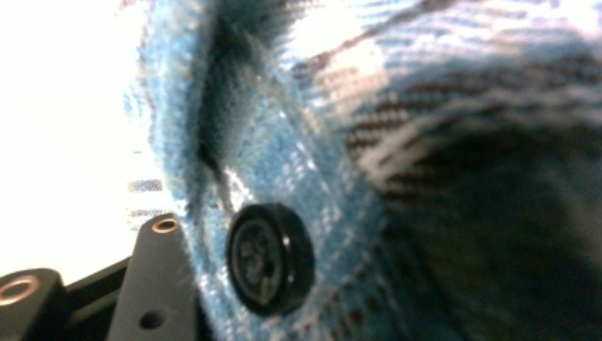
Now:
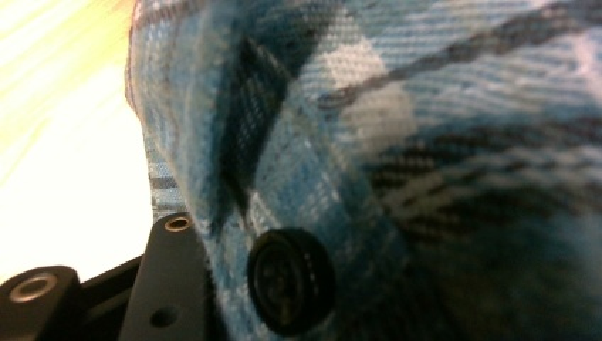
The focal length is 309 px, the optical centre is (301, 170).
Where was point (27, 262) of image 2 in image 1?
out of view
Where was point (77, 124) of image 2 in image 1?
out of view
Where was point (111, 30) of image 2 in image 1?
out of view
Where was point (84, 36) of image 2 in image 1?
out of view
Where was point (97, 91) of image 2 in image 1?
out of view
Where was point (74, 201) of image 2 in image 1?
out of view
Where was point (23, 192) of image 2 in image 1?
out of view
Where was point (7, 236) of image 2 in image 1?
out of view
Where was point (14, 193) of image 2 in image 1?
out of view
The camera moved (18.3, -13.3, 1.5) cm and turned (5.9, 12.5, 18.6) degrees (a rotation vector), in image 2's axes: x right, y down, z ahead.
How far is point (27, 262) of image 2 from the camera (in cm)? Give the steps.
Match in image 1: out of view, so can't triangulate
Estimated depth: about 14.0 cm
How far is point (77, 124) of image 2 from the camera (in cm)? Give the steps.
Match in image 1: out of view, so can't triangulate
Estimated depth: about 15.5 cm
